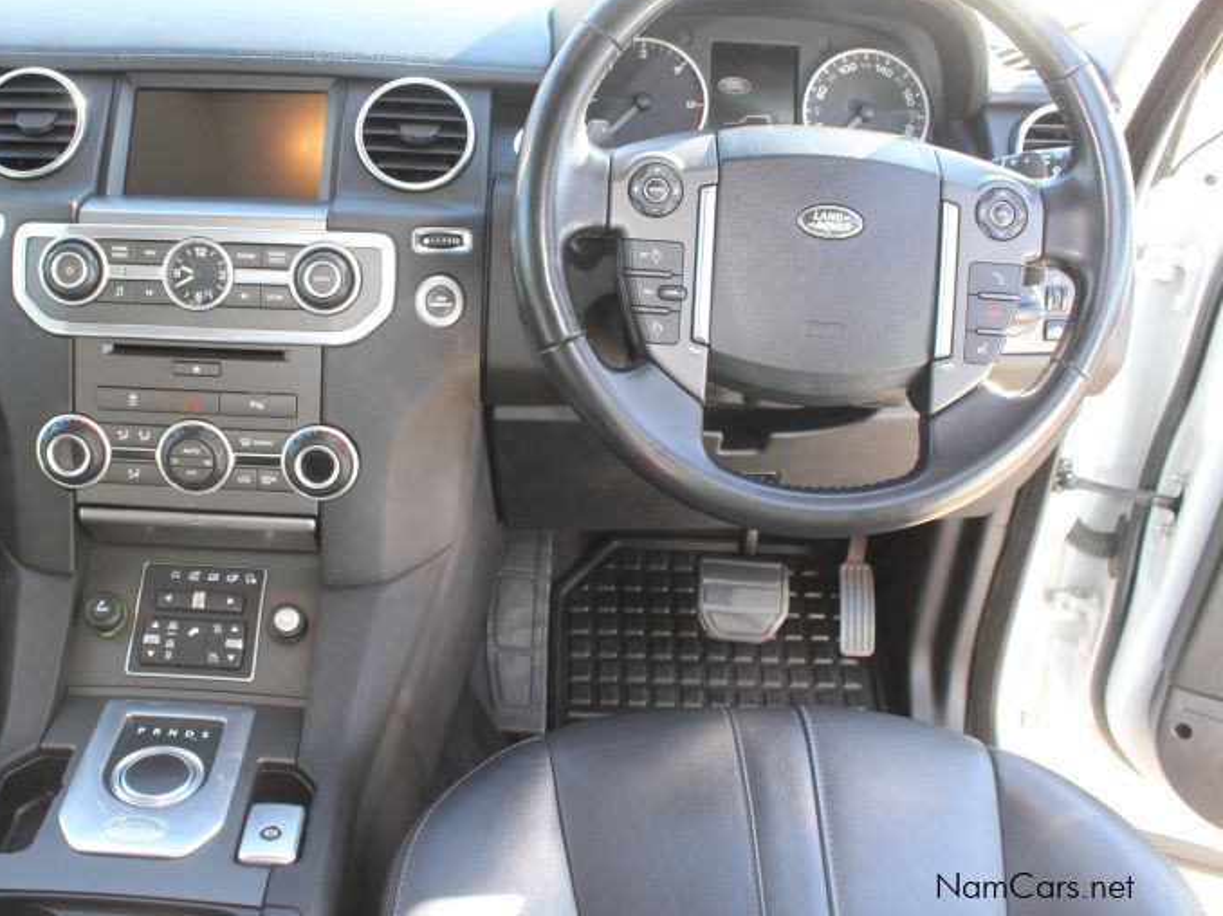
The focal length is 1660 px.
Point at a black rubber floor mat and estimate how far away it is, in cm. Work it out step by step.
Position in the image: (671, 650)
Edges: (556, 632), (870, 660)
Span in the image = √((870 - 556)² + (660 - 632)²) = 315 px
Physical span ≈ 30.8 cm
Depth = focal length × physical span / span in the image = 1660 × 30.8 / 315 = 162.3 cm
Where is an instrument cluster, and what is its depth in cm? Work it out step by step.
Position in the image: (756, 89)
Edges: (597, 89), (926, 89)
Span in the image = 926 - 597 = 329 px
Physical span ≈ 25.6 cm
Depth = focal length × physical span / span in the image = 1660 × 25.6 / 329 = 129.2 cm
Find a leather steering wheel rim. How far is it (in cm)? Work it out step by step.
Position in the image: (659, 404)
Edges: (524, 150), (1113, 334)
Span in the image = √((1113 - 524)² + (334 - 150)²) = 617 px
Physical span ≈ 39.6 cm
Depth = focal length × physical span / span in the image = 1660 × 39.6 / 617 = 106.5 cm
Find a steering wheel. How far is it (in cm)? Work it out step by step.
Position in the image: (821, 253)
Edges: (518, 193), (1119, 312)
Span in the image = √((1119 - 518)² + (312 - 193)²) = 613 px
Physical span ≈ 40.4 cm
Depth = focal length × physical span / span in the image = 1660 × 40.4 / 613 = 109.4 cm
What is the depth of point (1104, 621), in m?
1.447
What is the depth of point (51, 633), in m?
1.261
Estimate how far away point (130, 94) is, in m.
1.268
